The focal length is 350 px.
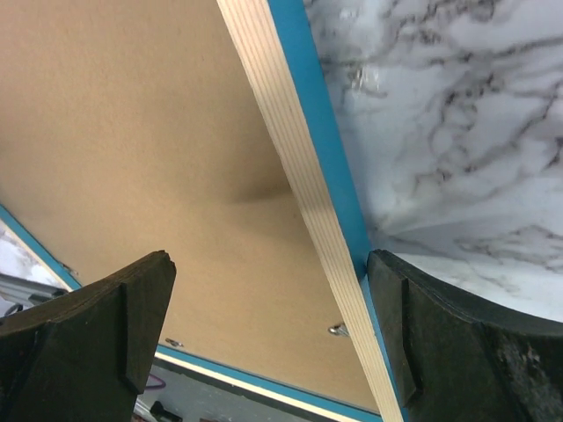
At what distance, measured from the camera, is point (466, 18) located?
3.49 inches

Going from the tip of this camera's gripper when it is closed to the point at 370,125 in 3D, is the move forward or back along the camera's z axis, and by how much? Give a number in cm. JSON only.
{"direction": "back", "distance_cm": 3.0}

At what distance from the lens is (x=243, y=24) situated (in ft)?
0.314

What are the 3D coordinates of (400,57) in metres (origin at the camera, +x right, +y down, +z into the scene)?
(0.035, -0.046, 0.101)

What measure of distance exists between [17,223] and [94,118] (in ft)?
0.710

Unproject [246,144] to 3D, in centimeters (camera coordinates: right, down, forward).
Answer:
(-1.5, -2.7, 13.8)

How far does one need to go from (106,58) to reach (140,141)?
0.126 feet

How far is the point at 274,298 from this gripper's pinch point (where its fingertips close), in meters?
0.065

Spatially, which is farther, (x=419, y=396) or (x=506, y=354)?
(x=419, y=396)

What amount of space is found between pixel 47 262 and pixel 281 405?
10.79 inches

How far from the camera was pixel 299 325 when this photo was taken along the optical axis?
213mm

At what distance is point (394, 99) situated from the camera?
11.0 centimetres

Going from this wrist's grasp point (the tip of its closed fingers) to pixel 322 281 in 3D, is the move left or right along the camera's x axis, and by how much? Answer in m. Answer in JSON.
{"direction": "right", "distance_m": 0.025}

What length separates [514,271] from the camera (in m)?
0.133

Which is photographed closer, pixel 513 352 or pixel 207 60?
pixel 513 352

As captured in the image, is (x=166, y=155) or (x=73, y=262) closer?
(x=166, y=155)

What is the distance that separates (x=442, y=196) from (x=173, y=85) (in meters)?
0.110

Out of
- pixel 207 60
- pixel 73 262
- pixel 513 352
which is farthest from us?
pixel 73 262

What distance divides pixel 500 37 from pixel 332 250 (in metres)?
0.084

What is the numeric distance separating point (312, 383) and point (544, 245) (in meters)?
0.194

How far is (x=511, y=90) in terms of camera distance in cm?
9.5

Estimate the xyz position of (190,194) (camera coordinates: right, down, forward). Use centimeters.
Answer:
(-4.8, -0.9, 17.6)

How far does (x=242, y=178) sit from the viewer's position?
0.151 m

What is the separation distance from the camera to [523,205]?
0.375 feet

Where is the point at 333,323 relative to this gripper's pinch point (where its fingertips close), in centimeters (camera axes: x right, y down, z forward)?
(3.4, 4.2, 4.5)

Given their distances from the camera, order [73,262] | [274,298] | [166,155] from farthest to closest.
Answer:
[73,262] → [274,298] → [166,155]

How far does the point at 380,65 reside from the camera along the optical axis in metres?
0.105
